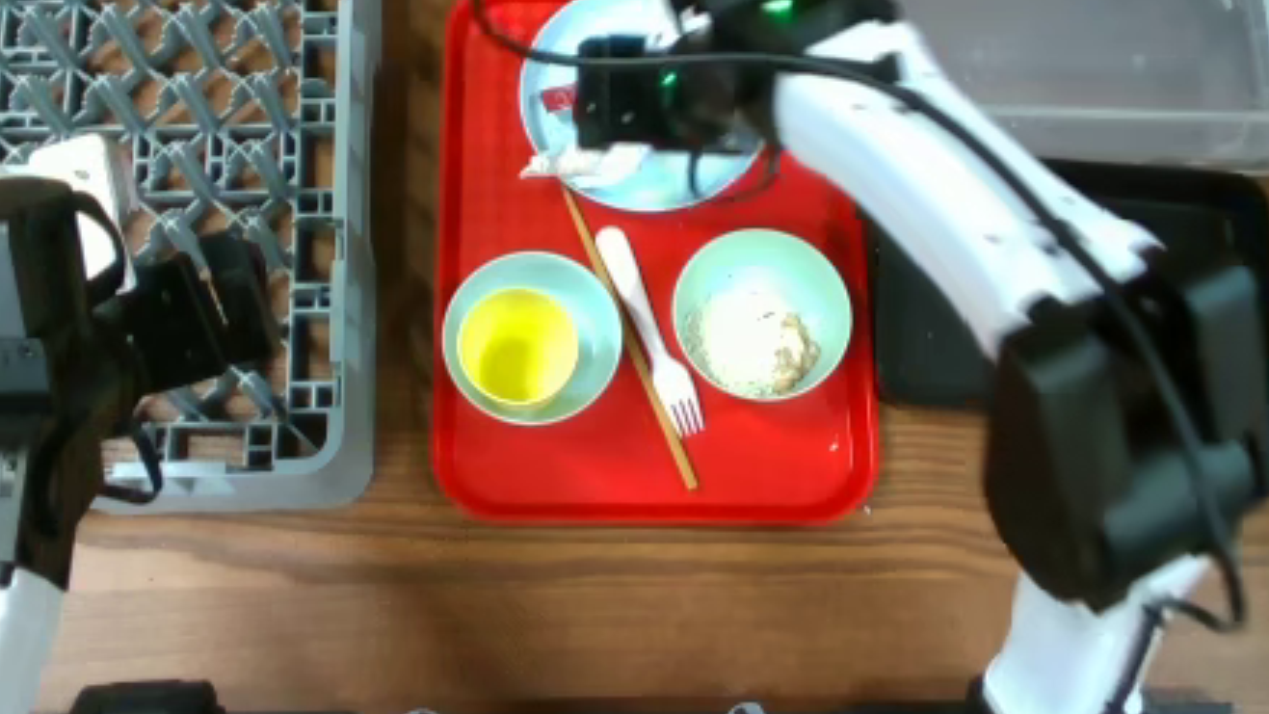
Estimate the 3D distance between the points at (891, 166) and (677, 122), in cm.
23.2
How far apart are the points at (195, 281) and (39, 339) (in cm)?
12.7
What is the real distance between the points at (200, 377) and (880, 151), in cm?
34.4
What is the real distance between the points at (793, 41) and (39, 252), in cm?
33.7
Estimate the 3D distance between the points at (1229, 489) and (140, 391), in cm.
46.6
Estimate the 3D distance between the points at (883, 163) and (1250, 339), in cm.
15.3
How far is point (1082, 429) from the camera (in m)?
0.465
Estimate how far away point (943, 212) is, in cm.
51.9
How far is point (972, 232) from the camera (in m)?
0.507
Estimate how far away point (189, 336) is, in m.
0.649
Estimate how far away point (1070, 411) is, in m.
0.461
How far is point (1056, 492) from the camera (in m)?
0.472
